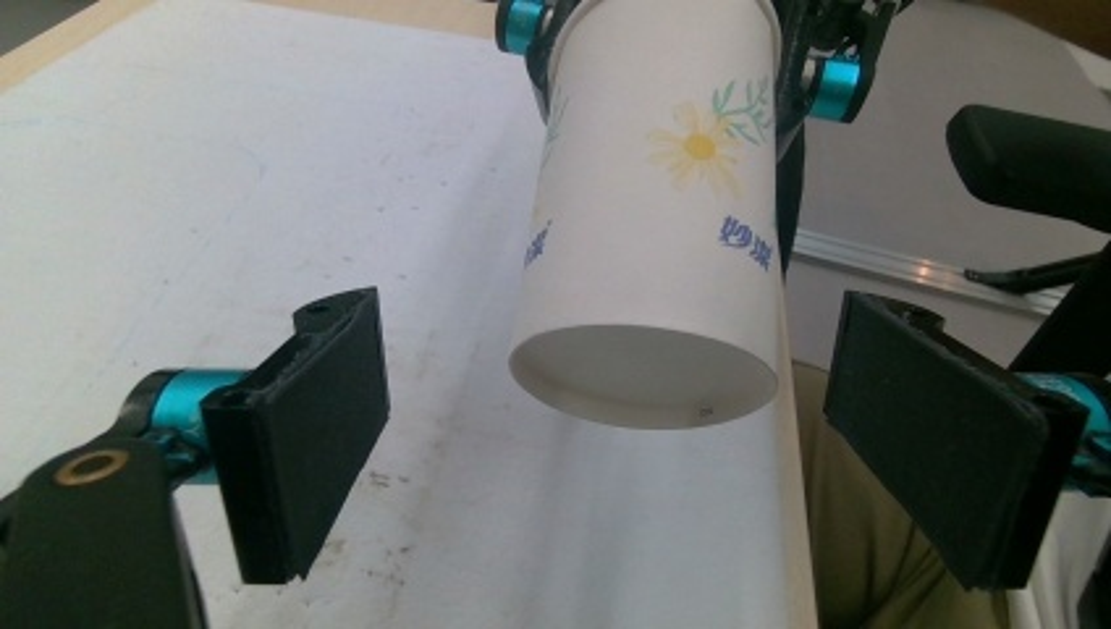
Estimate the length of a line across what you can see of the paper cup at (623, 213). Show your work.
Actual span ~ 4.8 cm
Endpoints: (535, 213), (774, 213)
Span in the image = 774 - 535 = 239 px
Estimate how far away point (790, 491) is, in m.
0.24
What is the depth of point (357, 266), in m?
0.30
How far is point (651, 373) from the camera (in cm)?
10.8
